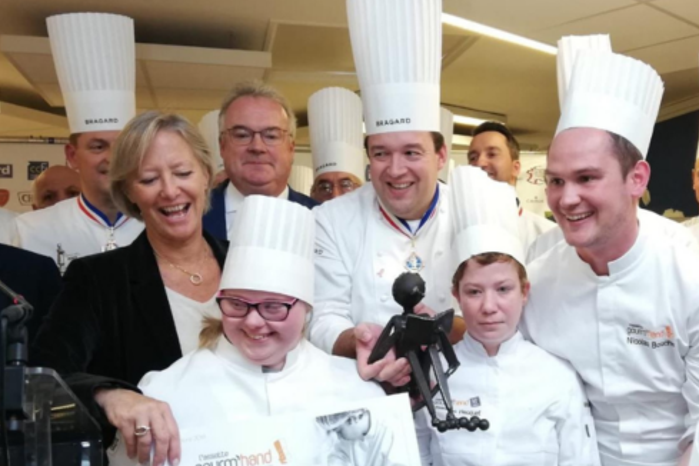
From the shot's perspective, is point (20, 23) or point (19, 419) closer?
point (19, 419)

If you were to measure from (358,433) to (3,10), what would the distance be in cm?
490

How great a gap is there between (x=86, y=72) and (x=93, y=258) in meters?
1.40

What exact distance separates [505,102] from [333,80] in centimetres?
178

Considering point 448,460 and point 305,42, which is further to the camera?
point 305,42

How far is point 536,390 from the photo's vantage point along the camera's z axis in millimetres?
1629

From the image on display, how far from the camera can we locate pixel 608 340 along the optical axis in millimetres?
1657

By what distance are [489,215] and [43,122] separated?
7.11m

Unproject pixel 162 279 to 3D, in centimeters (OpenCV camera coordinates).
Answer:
(-40, 10, 171)

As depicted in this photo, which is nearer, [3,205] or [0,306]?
[0,306]

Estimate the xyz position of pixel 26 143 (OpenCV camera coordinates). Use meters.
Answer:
(-2.49, -0.68, 6.27)

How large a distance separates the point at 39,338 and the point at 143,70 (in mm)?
4507

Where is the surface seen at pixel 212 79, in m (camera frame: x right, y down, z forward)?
(-1.01, -1.14, 5.91)

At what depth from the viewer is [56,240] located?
290cm

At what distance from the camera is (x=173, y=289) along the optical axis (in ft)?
5.64

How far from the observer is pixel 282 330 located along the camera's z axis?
1.47 metres

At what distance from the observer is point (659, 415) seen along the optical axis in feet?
5.35

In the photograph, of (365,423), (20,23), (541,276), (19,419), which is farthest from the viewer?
(20,23)

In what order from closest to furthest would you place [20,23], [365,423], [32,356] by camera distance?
1. [365,423]
2. [32,356]
3. [20,23]

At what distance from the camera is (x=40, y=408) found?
103 cm

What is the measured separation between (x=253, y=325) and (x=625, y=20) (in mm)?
3735

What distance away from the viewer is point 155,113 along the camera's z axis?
1.83 metres

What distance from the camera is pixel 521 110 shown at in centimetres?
765
